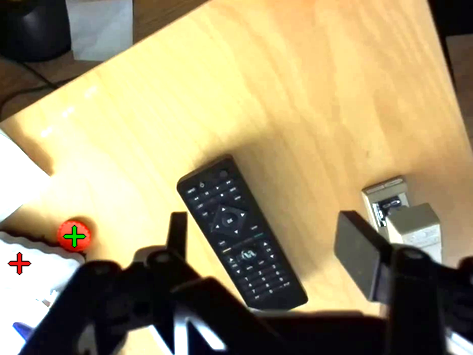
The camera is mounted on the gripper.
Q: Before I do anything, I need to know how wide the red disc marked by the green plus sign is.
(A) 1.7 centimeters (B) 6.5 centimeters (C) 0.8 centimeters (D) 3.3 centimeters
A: (D) 3.3 centimeters
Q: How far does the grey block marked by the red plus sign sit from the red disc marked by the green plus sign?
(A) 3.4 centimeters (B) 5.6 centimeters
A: (B) 5.6 centimeters
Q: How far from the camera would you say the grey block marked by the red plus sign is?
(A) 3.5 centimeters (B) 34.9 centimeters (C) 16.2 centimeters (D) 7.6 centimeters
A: (B) 34.9 centimeters
